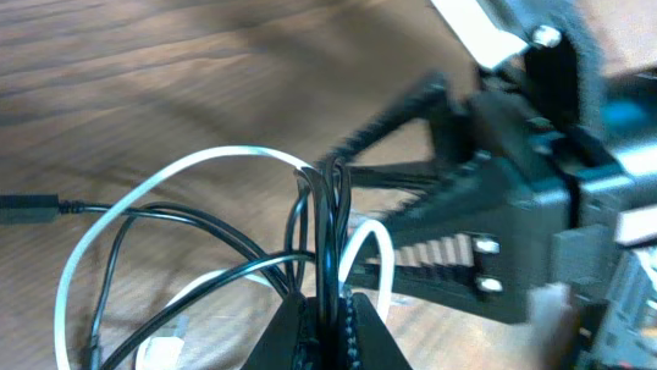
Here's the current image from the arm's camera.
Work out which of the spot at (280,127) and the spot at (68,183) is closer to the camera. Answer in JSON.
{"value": "spot at (68,183)"}

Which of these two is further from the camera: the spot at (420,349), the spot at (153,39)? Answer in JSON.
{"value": "spot at (420,349)"}

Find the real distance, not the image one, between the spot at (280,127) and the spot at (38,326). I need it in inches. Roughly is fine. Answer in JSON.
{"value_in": 7}

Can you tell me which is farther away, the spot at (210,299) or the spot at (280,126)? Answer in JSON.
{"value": "spot at (280,126)"}

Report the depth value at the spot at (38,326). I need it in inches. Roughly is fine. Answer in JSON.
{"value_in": 8}

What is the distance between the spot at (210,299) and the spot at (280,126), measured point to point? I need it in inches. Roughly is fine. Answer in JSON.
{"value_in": 5}

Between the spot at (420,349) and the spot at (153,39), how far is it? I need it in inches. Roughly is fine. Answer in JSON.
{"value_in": 12}

